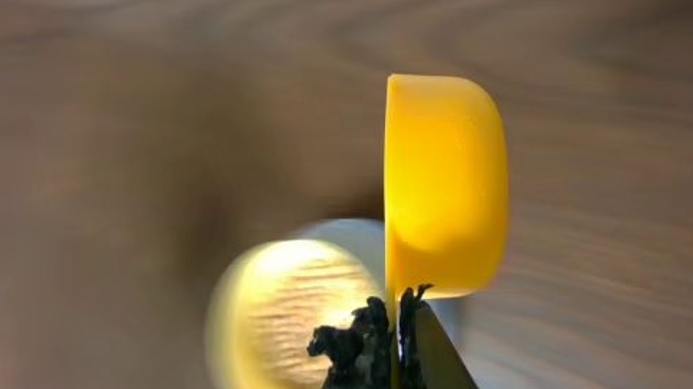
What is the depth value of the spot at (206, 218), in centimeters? 45.8 cm
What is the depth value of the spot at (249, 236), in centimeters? 43.0 cm
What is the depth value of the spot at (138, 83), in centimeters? 53.4 cm
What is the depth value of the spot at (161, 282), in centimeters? 47.4 cm
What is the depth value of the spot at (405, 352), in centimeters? 7.6 cm
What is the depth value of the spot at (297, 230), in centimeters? 40.7 cm
